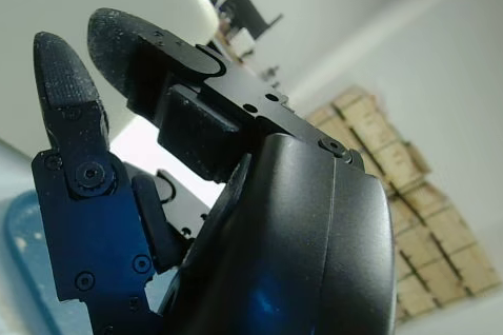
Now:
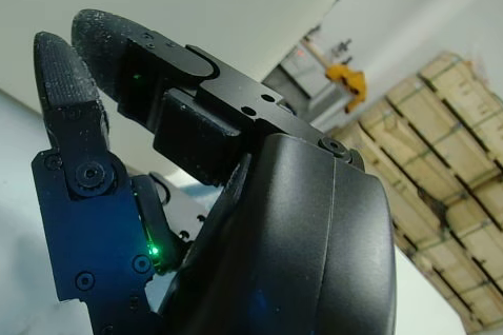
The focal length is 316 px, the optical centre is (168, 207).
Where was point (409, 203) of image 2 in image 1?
hidden
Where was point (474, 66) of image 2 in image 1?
[377, 100]
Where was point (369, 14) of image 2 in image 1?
[295, 45]
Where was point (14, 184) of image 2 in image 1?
out of view
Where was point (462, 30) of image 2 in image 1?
[370, 68]
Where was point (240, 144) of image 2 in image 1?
on the gripper
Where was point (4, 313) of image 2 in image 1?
out of view
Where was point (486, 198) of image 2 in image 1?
hidden
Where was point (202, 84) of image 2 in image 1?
on the gripper
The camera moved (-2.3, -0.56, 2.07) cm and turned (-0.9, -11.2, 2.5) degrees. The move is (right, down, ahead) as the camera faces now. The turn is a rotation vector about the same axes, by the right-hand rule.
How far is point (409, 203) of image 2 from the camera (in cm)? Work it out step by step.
Match in image 1: hidden, so can't triangulate
Estimated depth ≈ 315.4 cm
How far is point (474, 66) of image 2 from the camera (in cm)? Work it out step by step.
Match in image 1: (377, 100)
Lens distortion: too large to triangulate
Estimated depth ≈ 275.1 cm
